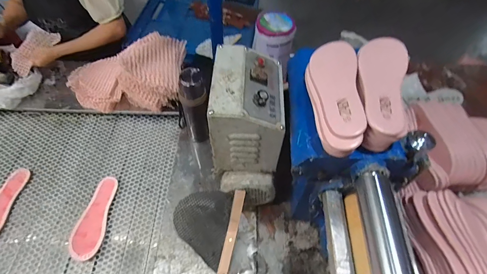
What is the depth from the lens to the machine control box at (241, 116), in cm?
59.4
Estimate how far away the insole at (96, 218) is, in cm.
75.5
